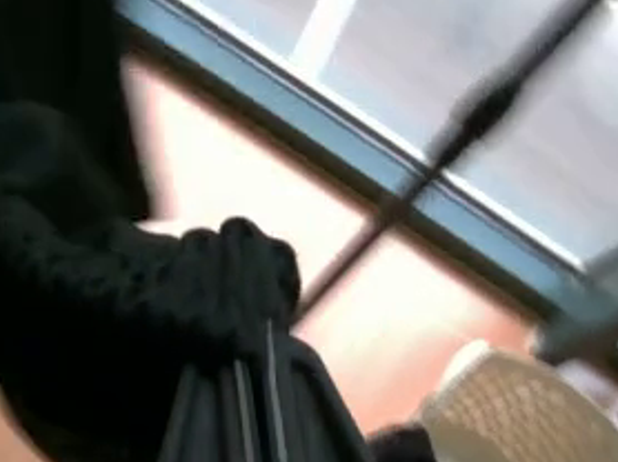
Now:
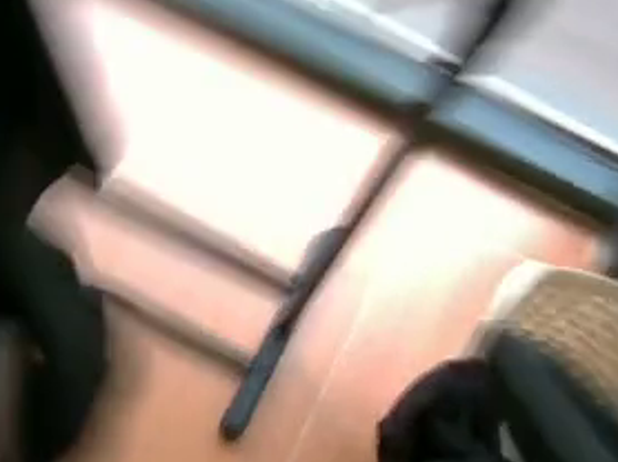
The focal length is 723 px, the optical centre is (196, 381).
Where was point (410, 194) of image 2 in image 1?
[378, 268]
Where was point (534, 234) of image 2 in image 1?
[479, 319]
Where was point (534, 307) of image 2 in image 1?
[477, 384]
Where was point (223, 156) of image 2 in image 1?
[202, 207]
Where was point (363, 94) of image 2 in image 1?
[338, 169]
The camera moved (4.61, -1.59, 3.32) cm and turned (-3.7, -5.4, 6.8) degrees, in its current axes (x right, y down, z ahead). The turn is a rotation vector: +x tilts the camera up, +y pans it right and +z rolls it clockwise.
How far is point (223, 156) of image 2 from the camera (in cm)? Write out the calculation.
In image 1: (202, 207)
Lens distortion: small
Without the rotation = (202, 207) rotated by (3.7, 5.4, -6.8) degrees = (247, 152)
Parallax in x = 247 − 223 = 24 px
Pixels from centre = 247 − 196 = 51 px
Depth = (focal length × move right − pixels from centre × move ahead) ÷ parallax = (723 × 4.61 − 51 × 3.32) ÷ 24 = (3333.03 − 169.32) ÷ 24 = 3163.71 ÷ 24 = 131.8 cm
